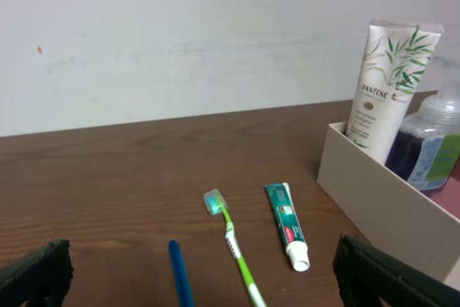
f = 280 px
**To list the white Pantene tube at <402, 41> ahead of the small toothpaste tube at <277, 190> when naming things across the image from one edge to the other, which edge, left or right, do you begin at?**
Right.

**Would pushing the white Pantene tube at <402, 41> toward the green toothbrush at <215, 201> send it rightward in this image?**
No.

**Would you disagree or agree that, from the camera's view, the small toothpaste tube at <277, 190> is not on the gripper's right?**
Disagree.

